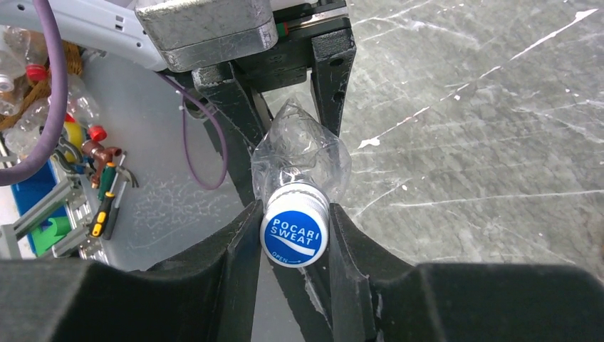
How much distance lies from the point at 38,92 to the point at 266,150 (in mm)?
783

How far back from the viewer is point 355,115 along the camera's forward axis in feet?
1.559

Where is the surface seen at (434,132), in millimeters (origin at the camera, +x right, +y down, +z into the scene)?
(178, -51, 431)

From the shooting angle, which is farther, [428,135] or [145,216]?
[145,216]

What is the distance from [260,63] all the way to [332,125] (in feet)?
0.203

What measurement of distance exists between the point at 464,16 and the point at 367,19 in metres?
0.136

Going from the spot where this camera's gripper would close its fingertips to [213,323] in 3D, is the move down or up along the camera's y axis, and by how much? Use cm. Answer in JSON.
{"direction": "down", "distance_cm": 1.6}

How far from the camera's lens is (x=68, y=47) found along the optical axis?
70.9 centimetres

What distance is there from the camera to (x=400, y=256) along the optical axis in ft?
1.459

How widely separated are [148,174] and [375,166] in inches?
18.27

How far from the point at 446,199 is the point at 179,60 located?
0.402 meters

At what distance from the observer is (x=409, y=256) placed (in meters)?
0.440

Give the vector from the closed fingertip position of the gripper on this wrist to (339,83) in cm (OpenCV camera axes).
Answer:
(2.4, -6.9, 3.1)

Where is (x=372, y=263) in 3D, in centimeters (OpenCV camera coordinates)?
(1.6, 2.3, 7.6)

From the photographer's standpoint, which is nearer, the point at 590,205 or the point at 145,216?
the point at 590,205

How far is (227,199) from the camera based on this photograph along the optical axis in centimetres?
55.9

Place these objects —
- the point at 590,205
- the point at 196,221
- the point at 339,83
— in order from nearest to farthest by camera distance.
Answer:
the point at 339,83, the point at 590,205, the point at 196,221

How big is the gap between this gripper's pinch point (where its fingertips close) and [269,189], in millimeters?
31

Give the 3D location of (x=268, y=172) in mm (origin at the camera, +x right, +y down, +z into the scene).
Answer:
(-23, 2, 183)

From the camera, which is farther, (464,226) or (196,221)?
(196,221)

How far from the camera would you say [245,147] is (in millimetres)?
545

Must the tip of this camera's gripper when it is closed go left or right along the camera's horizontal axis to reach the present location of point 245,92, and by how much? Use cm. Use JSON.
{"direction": "left", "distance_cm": 2.9}

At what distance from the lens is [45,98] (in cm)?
70.1

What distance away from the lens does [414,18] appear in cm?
44.5

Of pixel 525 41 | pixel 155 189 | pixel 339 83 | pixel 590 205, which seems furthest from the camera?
pixel 155 189

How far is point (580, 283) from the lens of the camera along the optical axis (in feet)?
0.104

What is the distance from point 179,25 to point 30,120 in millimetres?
877
